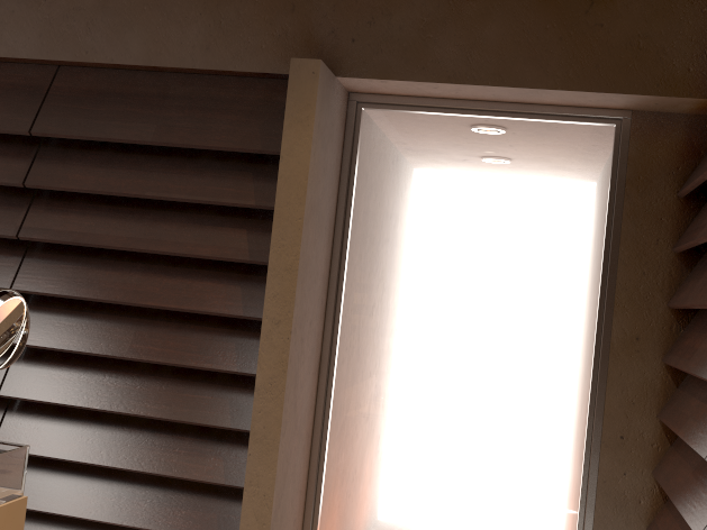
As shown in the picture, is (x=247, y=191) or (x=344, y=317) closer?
(x=247, y=191)

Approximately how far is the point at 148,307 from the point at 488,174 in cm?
130

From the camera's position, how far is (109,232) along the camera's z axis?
350cm

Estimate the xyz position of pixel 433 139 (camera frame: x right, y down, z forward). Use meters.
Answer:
(0.29, -0.46, 3.64)

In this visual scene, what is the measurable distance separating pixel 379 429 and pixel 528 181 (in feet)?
3.42

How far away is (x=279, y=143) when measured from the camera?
3391mm

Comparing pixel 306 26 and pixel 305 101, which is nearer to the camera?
pixel 305 101

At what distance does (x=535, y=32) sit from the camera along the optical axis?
332cm

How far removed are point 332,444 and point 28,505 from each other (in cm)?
110

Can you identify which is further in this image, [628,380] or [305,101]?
[628,380]

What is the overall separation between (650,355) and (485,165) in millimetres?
871

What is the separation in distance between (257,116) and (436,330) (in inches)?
39.3

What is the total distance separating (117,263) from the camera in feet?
11.6

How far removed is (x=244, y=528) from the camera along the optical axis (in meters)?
3.16

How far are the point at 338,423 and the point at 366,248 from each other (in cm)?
65

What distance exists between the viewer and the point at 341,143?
3626 mm

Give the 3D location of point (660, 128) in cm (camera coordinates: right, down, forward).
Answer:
(106, -47, 348)

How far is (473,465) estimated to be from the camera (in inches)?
141

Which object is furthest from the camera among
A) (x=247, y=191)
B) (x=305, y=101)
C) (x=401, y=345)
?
(x=401, y=345)

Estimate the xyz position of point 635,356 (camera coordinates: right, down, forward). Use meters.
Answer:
(0.96, 0.31, 3.46)

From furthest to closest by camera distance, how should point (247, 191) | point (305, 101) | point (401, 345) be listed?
point (401, 345) → point (247, 191) → point (305, 101)

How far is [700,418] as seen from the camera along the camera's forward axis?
110 inches

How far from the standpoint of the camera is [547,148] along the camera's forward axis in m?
3.57
